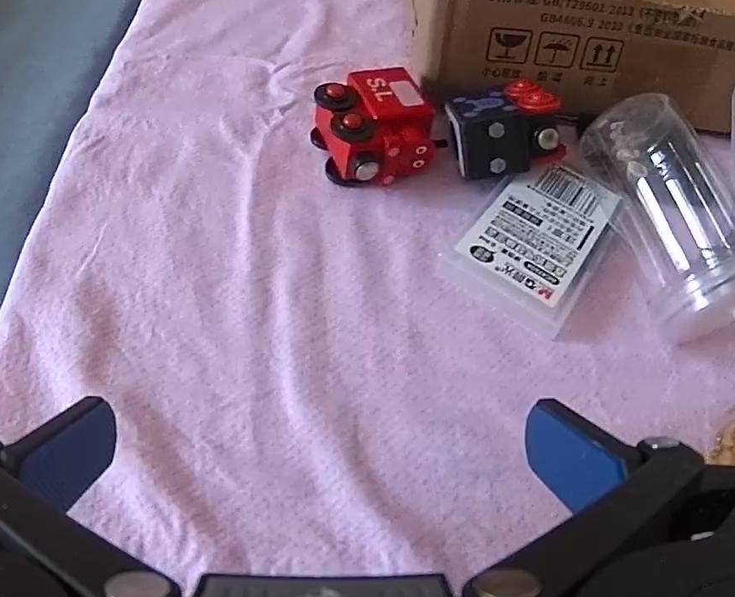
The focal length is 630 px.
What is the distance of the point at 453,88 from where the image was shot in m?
0.291

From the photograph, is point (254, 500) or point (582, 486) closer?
point (582, 486)

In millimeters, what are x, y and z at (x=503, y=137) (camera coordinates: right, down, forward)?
(57, -66, 253)

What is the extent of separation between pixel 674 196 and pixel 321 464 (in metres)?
0.156

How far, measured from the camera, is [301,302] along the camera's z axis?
0.771 ft

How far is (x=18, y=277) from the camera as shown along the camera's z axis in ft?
0.756

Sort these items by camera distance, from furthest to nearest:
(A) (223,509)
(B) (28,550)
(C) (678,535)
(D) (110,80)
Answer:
(D) (110,80) → (A) (223,509) → (C) (678,535) → (B) (28,550)

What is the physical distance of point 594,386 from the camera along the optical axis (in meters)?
0.223

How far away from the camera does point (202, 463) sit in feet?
0.636

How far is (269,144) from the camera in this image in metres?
0.284

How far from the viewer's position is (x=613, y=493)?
3.16 inches

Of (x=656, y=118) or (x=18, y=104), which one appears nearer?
(x=656, y=118)

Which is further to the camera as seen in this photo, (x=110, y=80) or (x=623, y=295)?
(x=110, y=80)

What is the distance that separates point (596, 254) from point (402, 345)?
94mm

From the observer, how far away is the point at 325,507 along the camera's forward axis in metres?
0.189

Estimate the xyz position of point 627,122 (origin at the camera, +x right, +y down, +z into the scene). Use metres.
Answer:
(0.103, -0.067, 0.226)

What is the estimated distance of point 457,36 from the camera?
0.268m

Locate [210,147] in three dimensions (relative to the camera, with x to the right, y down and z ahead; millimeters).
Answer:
(-73, -70, 282)

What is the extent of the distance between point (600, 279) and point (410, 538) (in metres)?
0.135

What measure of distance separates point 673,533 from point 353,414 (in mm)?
134

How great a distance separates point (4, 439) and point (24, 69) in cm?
39.1

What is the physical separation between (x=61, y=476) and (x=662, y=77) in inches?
12.30

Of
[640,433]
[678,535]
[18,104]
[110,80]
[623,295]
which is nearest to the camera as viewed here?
[678,535]
